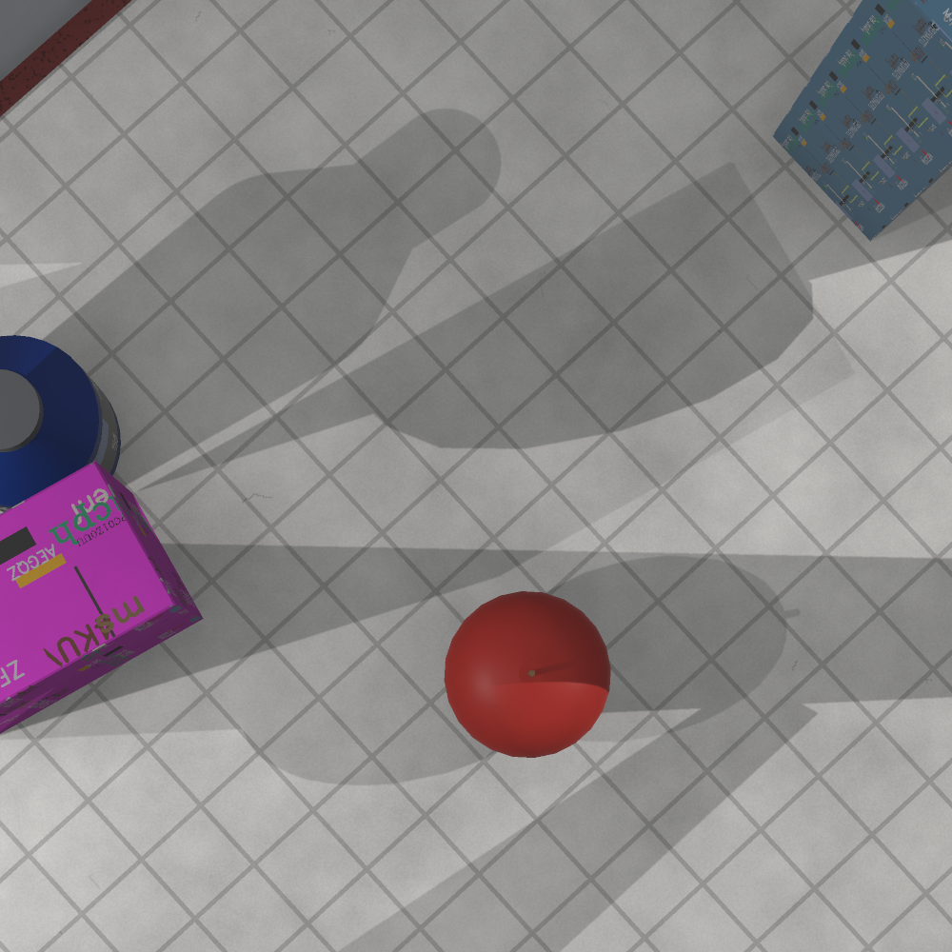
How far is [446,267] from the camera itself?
1.301 m

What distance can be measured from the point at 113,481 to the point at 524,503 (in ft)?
0.644

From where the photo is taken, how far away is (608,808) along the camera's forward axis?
1285 mm

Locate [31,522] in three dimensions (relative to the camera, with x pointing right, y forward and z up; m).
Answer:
(-0.161, 1.120, -0.017)

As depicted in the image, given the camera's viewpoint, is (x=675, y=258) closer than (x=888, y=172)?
No

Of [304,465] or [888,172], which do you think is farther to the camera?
[304,465]

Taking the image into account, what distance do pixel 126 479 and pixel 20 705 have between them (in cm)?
14.0

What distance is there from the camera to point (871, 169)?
121.7 centimetres

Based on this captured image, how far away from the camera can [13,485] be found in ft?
3.873

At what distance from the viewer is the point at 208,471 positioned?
1291mm

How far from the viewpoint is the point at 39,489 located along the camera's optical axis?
1185 millimetres

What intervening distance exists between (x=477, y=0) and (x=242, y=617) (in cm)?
28.0

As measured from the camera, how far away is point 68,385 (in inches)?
46.59

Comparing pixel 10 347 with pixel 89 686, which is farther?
pixel 89 686

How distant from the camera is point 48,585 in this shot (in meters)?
1.118

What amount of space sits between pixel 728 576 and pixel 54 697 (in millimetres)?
284

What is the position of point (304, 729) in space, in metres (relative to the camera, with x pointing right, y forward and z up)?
(-0.072, 1.284, -0.106)

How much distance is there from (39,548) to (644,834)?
12.13 inches

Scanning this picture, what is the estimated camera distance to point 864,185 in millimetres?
1243

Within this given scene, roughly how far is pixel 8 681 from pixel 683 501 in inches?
12.60

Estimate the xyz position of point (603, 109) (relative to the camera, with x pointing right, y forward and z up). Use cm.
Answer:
(5.4, 130.8, 15.5)
